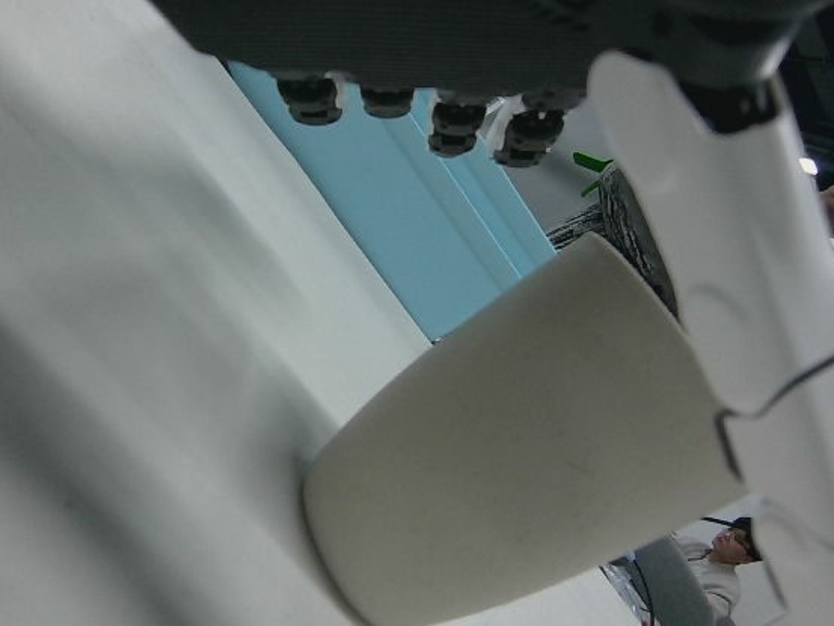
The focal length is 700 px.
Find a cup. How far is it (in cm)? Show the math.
Pixel: (522, 465)
Endpoints: (448, 336), (566, 578)
Apparent span = √((566 - 448)² + (578 - 336)²) = 269 px
Physical span ≈ 6.6 cm
Depth = focal length × physical span / apparent span = 700 × 6.6 / 269 = 17.2 cm
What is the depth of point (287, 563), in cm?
16.9
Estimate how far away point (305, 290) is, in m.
0.327
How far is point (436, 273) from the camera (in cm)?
53.1
